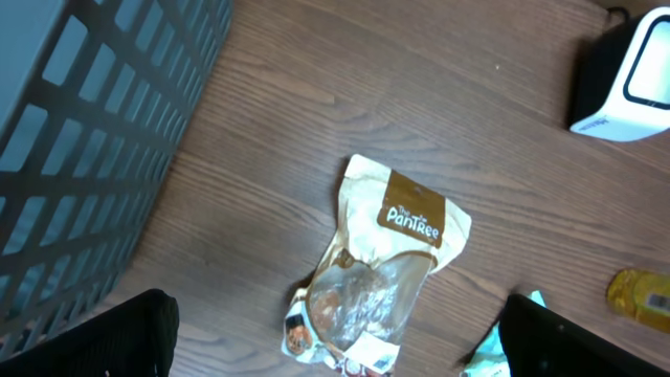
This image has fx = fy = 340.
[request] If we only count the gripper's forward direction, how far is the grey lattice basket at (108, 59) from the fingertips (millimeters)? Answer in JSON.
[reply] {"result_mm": 103}
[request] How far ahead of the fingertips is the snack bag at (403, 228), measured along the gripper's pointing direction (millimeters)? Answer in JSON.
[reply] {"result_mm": 211}
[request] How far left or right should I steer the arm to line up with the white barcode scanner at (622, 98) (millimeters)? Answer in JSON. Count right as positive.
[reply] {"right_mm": 301}
